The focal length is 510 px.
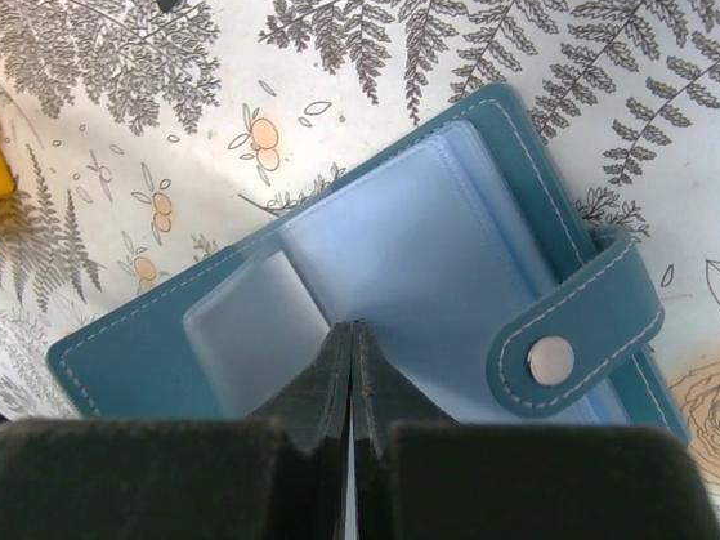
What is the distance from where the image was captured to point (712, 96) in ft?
0.33

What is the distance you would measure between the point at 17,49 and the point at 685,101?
23.1 centimetres

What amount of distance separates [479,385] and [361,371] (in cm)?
4.9

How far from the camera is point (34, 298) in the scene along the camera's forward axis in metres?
0.28

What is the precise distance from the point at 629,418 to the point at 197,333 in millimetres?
116

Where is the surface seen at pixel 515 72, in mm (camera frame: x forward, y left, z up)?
(116, -36, 46)

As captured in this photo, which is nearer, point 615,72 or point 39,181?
point 615,72

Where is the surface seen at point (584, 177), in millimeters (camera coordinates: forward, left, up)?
(118, -53, 22)

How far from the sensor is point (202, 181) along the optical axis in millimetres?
178

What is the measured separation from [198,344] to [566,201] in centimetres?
10.1

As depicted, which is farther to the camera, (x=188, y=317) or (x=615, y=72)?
(x=188, y=317)

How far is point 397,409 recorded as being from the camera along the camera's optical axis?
0.08 metres

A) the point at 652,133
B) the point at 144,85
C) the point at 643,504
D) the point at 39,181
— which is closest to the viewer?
the point at 643,504

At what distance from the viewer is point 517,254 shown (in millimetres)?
121

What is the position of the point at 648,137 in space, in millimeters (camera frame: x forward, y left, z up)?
(109, -63, 29)

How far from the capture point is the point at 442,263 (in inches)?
5.05

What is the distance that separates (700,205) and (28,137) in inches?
9.77

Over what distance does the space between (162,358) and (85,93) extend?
4.65 inches

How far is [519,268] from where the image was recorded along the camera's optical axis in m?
0.12

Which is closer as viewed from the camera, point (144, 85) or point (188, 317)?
point (188, 317)

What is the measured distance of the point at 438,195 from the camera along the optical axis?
12.4 cm

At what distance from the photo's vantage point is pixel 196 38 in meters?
0.15

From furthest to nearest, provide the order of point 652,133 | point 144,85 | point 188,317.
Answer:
point 144,85, point 188,317, point 652,133
